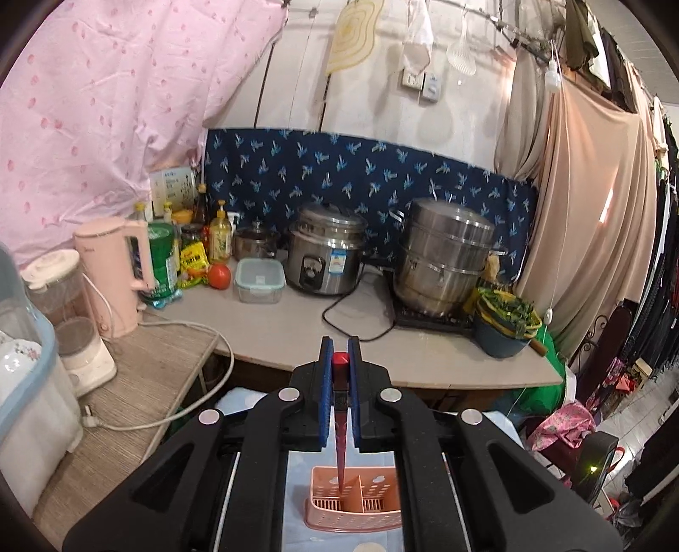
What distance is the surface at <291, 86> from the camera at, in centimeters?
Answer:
Roughly 87.9 cm from the viewpoint.
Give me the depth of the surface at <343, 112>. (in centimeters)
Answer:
Looks like 92.9 cm.
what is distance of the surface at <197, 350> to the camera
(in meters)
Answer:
About 0.470 m.
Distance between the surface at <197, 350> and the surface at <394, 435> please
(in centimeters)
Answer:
About 52.4 cm, straight-line.
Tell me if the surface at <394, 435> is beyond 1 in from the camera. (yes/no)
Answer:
Yes
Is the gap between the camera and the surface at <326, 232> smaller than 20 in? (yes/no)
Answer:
No
